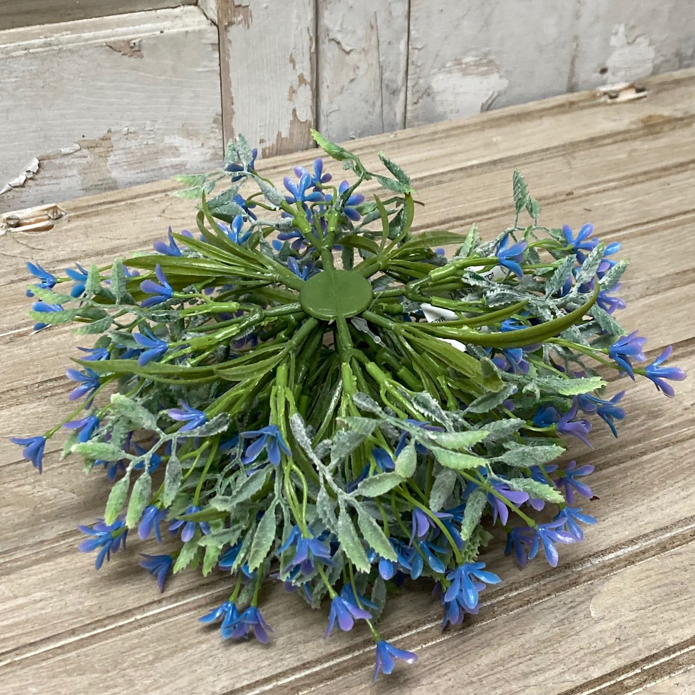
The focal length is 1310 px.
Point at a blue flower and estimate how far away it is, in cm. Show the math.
Pixel: (468, 582)
Edges: (444, 599), (491, 572)
Size in the image = √((491 − 444)² + (599 − 572)²) = 54 px
Physical size ≈ 2.1 cm
Depth = focal length × physical size ÷ size in the image = 1310 × 2.1 ÷ 54 = 50.9 cm
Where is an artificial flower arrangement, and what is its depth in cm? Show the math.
Pixel: (338, 390)
Edges: (17, 438), (684, 375)
Size in the image = √((684 − 17)² + (438 − 375)²) = 670 px
Physical size ≈ 27.4 cm
Depth = focal length × physical size ÷ size in the image = 1310 × 27.4 ÷ 670 = 53.6 cm
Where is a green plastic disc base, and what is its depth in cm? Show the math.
Pixel: (336, 295)
Edges: (299, 298), (371, 291)
Size in the image = √((371 − 299)² + (298 − 291)²) = 72 px
Physical size ≈ 3.1 cm
Depth = focal length × physical size ÷ size in the image = 1310 × 3.1 ÷ 72 = 56.4 cm
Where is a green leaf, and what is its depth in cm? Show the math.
Pixel: (457, 438)
Edges: (428, 438), (486, 435)
Size in the image = √((486 − 428)² + (438 − 435)²) = 58 px
Physical size ≈ 2.1 cm
Depth = focal length × physical size ÷ size in the image = 1310 × 2.1 ÷ 58 = 47.4 cm
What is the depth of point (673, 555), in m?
0.571
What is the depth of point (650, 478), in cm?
60.3
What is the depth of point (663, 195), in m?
0.808
